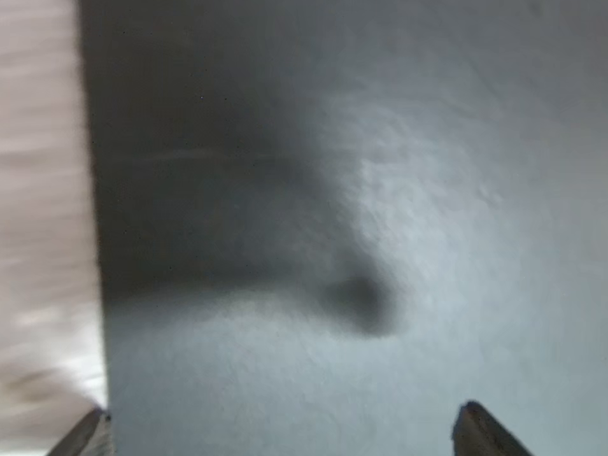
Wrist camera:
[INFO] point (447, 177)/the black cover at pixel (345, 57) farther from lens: point (447, 177)
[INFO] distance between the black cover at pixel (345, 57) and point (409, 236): 4.1 cm
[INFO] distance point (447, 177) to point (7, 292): 8.5 cm
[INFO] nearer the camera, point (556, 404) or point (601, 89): point (601, 89)
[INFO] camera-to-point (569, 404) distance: 15.9 cm
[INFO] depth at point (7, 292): 7.3 cm
